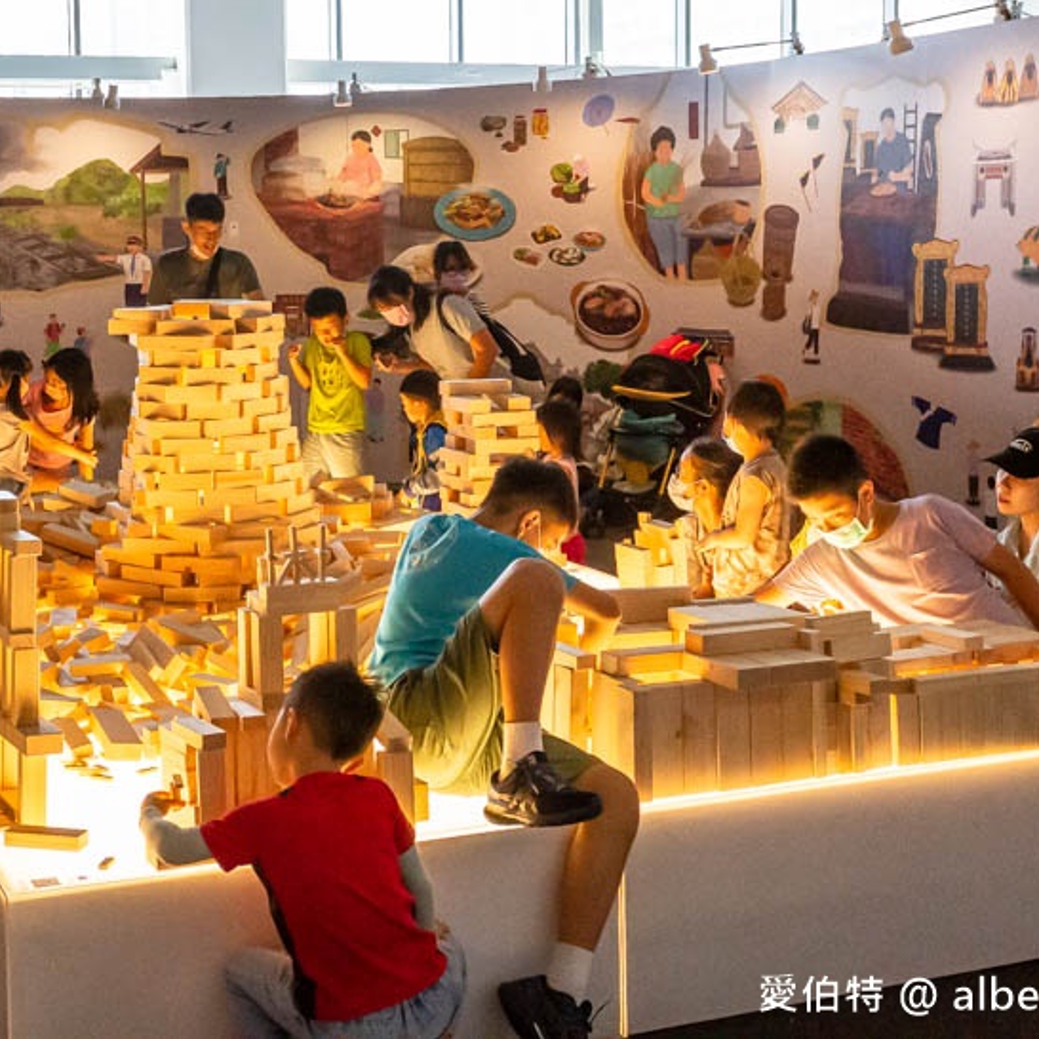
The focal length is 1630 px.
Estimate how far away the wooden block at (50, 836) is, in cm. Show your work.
Edge pixels: (3, 835), (88, 840)
True size ≈ 18.6 cm
Size in the image = sqrt((88 - 3)^2 + (840 - 835)^2) = 85 px
Depth = focal length * true size / size in the image = 1630 * 18.6 / 85 = 356.7 cm
